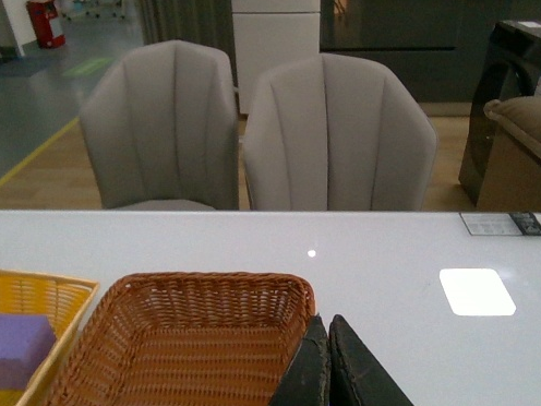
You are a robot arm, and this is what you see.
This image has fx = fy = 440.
The photo places the spot at pixel (204,329) at a depth of 0.527 m.
Looking through the camera, the spot at pixel (115,397) is about 0.444 m away.
In this image, the depth of the spot at pixel (314,182) is roughly 1.090 m.
